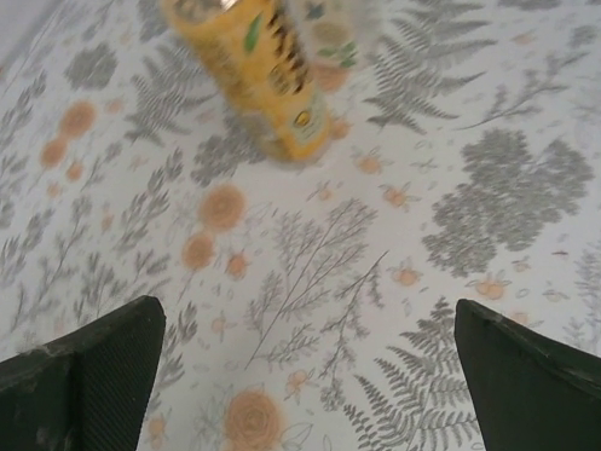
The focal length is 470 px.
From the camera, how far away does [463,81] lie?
38.2 centimetres

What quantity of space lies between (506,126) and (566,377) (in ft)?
1.04

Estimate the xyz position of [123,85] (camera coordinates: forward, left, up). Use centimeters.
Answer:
(47.4, 17.5, 13.9)

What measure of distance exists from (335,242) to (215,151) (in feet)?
0.46

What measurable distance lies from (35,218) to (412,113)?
0.36 metres

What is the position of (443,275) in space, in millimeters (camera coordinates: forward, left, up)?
(337, -102, -36)

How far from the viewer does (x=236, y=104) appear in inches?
12.46

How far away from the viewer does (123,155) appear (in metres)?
0.45

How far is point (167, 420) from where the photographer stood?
0.35m

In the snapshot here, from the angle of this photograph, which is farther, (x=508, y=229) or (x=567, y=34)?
(x=567, y=34)

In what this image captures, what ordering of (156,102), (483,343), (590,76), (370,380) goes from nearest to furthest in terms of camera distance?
(483,343), (370,380), (590,76), (156,102)

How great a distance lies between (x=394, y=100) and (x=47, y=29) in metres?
0.40

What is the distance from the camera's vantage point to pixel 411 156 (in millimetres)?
372

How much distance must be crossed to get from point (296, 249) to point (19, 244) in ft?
0.89

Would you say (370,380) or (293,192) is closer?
(370,380)

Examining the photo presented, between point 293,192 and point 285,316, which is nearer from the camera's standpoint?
point 285,316

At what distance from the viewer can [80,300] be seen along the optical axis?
40.8cm

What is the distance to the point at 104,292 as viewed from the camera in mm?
405

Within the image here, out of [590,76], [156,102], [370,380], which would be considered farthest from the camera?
[156,102]

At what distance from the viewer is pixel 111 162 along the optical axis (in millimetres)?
447

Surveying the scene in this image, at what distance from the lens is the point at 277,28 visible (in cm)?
27.3

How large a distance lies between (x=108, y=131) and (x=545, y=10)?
15.68 inches

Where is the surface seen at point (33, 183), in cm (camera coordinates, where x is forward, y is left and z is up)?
(46.5, 26.2, 4.1)
